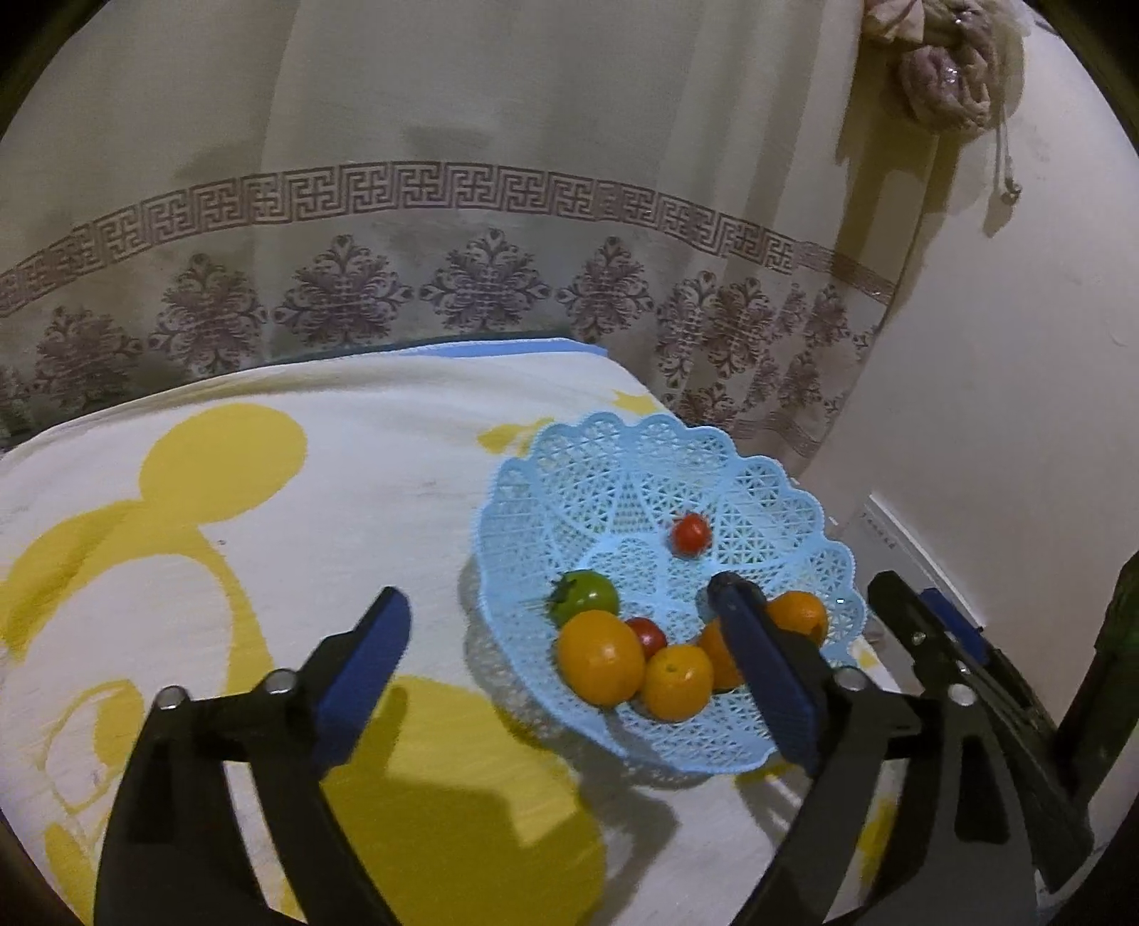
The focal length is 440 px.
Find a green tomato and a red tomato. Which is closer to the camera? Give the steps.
Green tomato: at (585, 595), depth ≈ 20.3 cm
Red tomato: at (690, 535), depth ≈ 26.2 cm
Comparison: 20.3 < 26.2
Closer to the camera: green tomato
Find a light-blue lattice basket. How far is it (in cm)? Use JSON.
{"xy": [569, 492], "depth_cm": 26.3}
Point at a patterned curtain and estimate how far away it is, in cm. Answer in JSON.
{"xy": [498, 214], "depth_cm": 39.0}
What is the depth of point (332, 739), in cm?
6.5
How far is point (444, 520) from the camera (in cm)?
25.7
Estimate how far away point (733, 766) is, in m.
0.128
